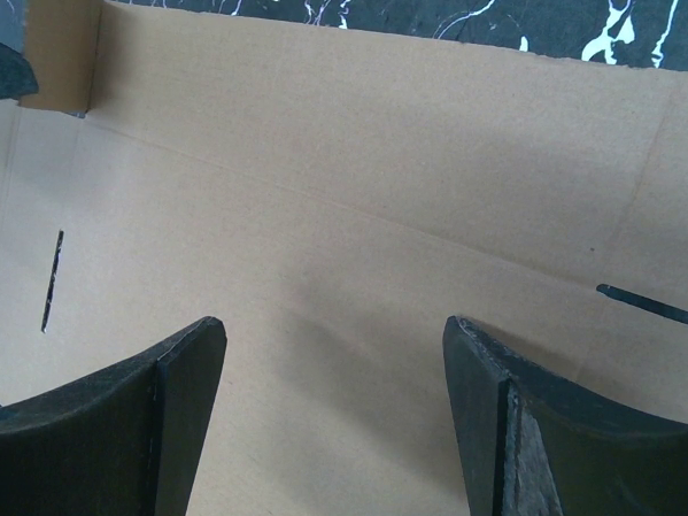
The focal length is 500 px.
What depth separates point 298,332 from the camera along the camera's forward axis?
0.185m

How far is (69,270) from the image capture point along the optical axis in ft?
0.874

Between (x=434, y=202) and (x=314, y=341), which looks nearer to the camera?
(x=434, y=202)

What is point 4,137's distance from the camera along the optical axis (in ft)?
1.004

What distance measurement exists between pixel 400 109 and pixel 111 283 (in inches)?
6.60

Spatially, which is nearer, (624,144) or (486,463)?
(486,463)

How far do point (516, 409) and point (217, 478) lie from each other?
160mm

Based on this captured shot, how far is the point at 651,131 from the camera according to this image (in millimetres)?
126

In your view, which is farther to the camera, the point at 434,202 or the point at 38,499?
the point at 434,202

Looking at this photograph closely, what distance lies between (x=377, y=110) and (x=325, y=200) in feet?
0.117

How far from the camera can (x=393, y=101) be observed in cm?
16.6

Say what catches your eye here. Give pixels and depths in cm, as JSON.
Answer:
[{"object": "slit", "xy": [52, 282], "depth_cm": 27.7}]

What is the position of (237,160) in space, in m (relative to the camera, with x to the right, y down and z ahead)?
(-0.043, -0.039, 0.203)

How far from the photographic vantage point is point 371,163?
17.0 cm

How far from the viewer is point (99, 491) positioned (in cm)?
7.7

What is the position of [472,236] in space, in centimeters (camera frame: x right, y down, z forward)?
(3.9, -0.7, 15.1)

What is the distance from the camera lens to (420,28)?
161mm
